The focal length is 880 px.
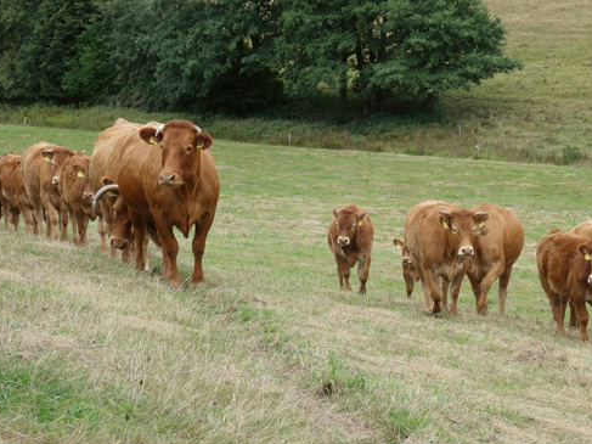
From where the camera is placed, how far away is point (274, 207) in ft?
95.1

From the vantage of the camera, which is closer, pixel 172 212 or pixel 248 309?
pixel 248 309

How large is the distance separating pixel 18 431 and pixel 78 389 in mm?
740

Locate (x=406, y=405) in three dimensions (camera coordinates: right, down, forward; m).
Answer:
(0.81, 1.35, 6.46)

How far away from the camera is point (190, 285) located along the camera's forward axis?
11572 millimetres

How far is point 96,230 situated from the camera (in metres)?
22.0

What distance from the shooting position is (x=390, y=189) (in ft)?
105

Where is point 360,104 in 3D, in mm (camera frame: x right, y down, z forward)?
(3732, -6833, 50482)

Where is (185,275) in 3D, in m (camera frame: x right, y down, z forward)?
(-1.55, 0.75, 12.49)

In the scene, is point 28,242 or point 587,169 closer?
point 28,242

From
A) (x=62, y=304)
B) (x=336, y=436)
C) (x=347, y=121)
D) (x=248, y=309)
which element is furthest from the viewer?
(x=347, y=121)

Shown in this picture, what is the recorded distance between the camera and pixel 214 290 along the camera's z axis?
11159mm

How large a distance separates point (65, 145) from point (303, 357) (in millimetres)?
35297

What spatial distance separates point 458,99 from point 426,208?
122 ft

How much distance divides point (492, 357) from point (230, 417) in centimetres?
486

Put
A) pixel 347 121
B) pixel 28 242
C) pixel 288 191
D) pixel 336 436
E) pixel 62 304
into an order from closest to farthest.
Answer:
pixel 336 436 → pixel 62 304 → pixel 28 242 → pixel 288 191 → pixel 347 121

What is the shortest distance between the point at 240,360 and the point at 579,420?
2.87m

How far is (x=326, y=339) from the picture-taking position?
8.70m

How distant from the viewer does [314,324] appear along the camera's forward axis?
964cm

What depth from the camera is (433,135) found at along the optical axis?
43764 millimetres

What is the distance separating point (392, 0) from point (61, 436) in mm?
42045

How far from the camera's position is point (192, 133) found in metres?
11.4
